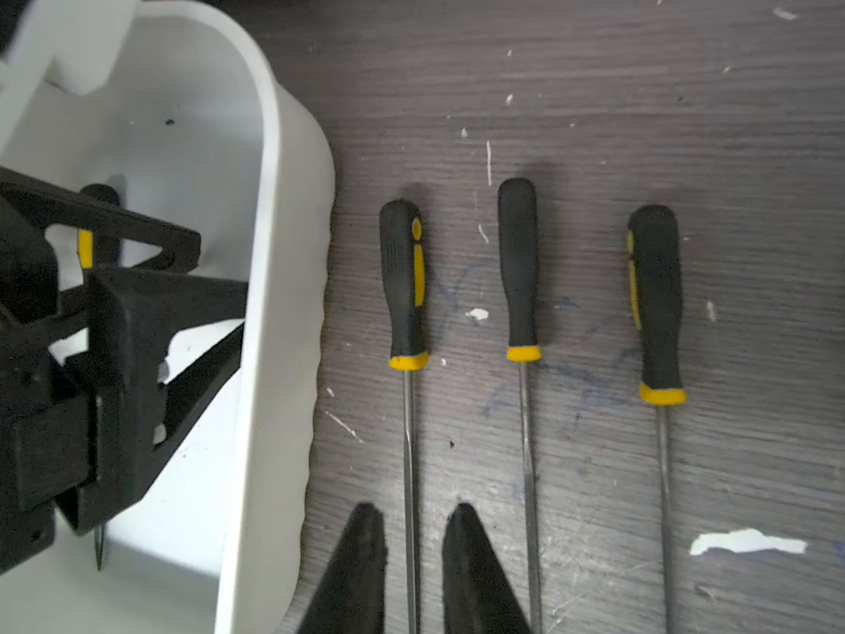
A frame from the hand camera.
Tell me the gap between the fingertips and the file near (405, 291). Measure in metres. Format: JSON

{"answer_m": 0.095}

